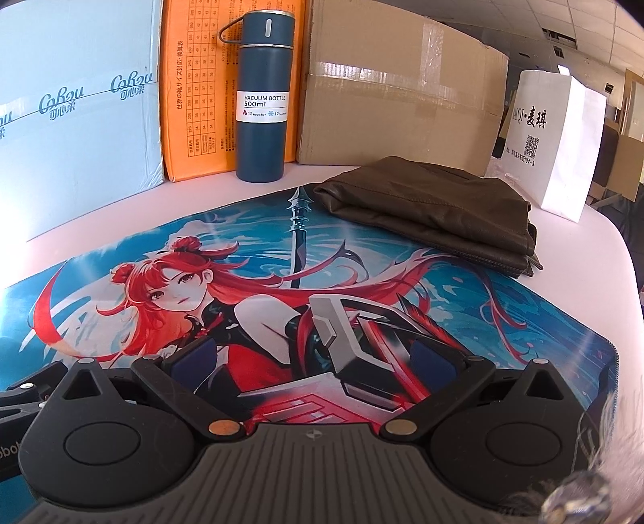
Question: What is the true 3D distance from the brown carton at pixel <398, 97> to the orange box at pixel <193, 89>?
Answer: 11.8 inches

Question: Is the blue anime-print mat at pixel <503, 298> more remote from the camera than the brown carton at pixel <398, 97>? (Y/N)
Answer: N

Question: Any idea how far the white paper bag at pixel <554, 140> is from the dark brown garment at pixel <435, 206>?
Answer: 15.0 inches

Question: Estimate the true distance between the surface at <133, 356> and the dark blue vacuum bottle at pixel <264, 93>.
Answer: 11.9 inches

